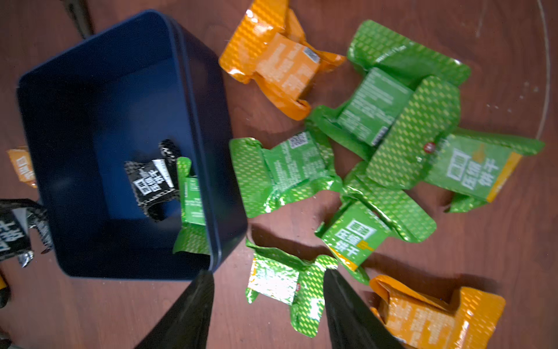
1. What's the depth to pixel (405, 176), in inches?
5.2 inches
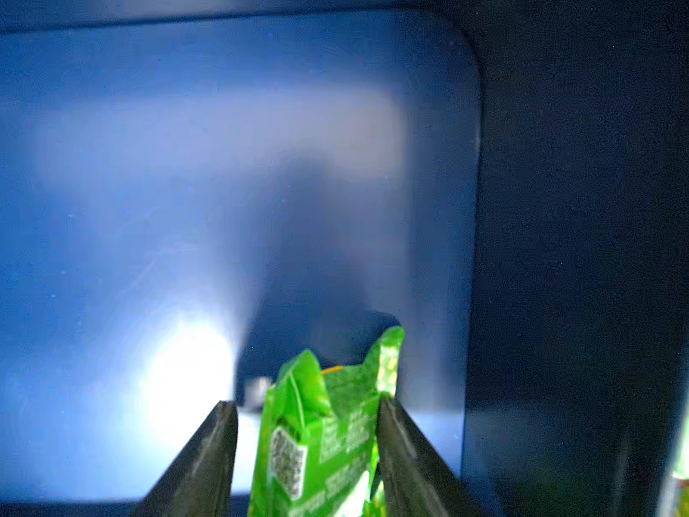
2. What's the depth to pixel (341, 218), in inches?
3.8 inches
